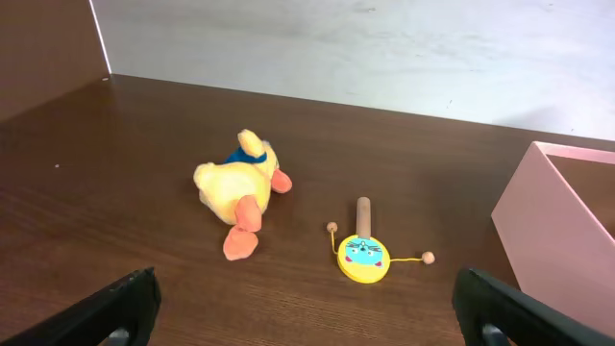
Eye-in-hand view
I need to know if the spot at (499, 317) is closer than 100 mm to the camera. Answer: Yes.
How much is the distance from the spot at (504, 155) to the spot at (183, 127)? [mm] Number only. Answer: 513
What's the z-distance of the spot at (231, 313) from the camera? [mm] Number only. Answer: 253
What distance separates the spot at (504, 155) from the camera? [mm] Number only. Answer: 492
